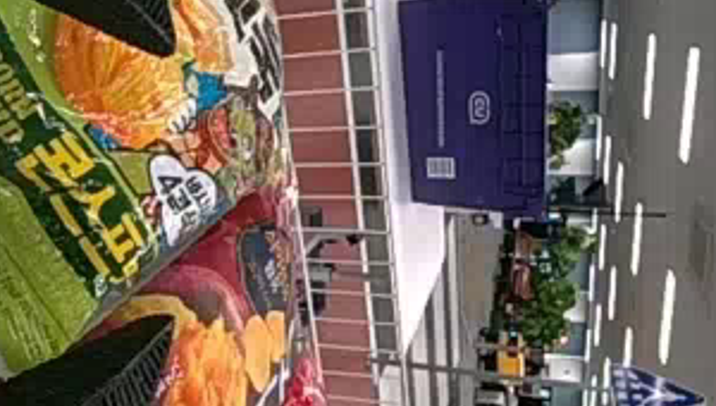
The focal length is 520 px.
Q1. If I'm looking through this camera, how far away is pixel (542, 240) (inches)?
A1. Around 400.0 in.

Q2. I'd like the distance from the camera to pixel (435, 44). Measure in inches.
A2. 45.5 in.

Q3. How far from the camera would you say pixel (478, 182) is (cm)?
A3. Roughly 123.6 cm from the viewpoint.

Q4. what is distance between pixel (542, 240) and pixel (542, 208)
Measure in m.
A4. About 9.557 m apart.

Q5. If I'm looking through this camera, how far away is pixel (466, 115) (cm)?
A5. Somewhere near 119.0 cm.

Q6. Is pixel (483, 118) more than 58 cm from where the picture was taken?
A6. Yes

